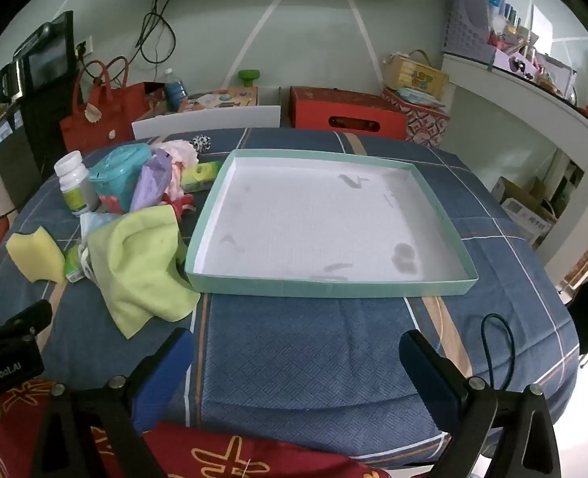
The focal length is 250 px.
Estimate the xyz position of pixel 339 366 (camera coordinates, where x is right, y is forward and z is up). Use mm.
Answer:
(37, 174, -100)

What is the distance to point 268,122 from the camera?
571mm

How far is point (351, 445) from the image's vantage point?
127mm

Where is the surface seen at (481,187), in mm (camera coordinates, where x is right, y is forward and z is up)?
(401, 411, 119)

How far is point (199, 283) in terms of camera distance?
0.680 feet

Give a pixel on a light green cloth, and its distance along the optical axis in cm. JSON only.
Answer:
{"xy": [142, 261], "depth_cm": 18.3}

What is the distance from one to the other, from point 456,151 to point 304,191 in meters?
1.049

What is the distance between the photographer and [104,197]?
0.258m

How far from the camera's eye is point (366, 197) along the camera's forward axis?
33.6 centimetres

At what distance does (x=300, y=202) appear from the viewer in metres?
0.316

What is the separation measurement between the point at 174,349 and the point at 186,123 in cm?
61.8

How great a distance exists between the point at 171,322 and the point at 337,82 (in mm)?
903

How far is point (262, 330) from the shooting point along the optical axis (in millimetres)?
195

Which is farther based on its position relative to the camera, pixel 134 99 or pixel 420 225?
pixel 134 99

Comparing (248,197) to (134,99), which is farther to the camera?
(134,99)

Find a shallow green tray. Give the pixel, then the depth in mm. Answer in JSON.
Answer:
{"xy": [331, 285], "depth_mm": 208}

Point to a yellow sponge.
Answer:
[34,257]

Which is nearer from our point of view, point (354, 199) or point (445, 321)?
point (445, 321)

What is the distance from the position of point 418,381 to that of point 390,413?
0.105 meters

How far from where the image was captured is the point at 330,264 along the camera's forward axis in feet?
0.817
